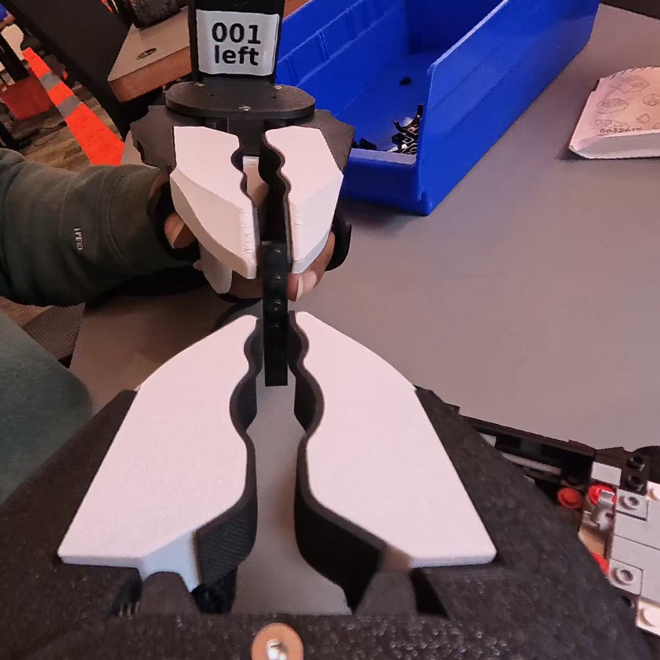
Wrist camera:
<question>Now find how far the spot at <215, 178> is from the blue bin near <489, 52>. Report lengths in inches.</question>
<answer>approx 9.1 inches</answer>
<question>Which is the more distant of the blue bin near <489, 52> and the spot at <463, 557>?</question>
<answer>The farther one is the blue bin near <489, 52>.</answer>
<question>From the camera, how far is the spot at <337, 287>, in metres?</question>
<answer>Around 0.306 metres.</answer>
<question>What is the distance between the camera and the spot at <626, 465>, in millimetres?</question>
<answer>It's about 170 millimetres away.</answer>
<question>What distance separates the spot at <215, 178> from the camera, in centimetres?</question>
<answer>Depth: 15.3 centimetres.</answer>
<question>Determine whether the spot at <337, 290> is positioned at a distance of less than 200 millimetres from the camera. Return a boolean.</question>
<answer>false</answer>
